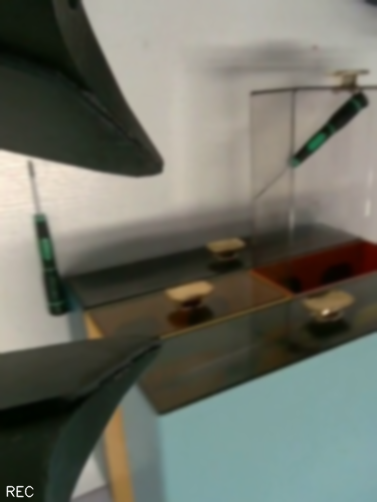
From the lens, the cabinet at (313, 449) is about 343 mm away.
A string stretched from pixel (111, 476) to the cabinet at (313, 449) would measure 217 mm.
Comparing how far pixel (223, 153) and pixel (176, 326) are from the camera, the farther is pixel (223, 153).
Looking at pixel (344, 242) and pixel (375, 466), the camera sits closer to pixel (375, 466).
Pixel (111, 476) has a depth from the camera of 448 mm.
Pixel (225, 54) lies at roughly 460 mm from the camera.
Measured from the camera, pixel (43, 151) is 126 mm away.
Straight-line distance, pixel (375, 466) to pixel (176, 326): 232 mm.
